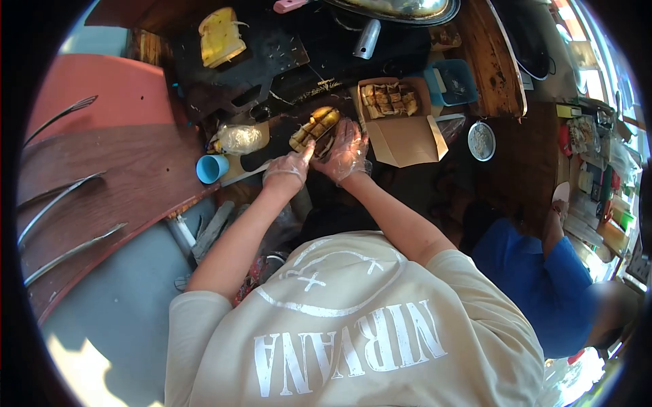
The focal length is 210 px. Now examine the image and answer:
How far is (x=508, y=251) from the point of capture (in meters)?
0.604

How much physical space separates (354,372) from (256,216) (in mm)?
317

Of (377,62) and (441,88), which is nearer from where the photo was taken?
(377,62)

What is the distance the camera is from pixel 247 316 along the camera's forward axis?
0.210 metres

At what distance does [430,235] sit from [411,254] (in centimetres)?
4.9

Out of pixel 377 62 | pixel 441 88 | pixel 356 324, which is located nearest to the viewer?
pixel 356 324

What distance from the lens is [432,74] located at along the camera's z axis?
0.408m

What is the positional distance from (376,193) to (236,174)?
40.6 cm

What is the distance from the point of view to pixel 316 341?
188mm

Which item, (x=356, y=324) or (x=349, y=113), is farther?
(x=349, y=113)

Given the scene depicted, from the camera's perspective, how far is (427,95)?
1.498 feet

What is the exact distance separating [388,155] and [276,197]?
25.2 cm

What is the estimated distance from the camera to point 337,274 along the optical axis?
0.887ft

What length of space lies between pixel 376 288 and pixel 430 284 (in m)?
0.074

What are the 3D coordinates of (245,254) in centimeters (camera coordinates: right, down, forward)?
(-16.9, 8.3, 35.6)

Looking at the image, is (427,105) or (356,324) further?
(427,105)

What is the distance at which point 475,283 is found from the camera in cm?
22.5

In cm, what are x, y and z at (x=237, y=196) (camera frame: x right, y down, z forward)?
(-38.8, -5.6, 75.0)

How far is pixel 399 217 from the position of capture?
0.386 metres

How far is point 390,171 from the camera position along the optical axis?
1229 millimetres

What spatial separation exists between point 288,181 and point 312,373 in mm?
351

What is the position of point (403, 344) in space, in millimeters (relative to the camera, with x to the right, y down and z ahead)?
(65, 131, 166)

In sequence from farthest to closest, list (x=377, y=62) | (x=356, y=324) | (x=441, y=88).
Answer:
(x=441, y=88), (x=377, y=62), (x=356, y=324)
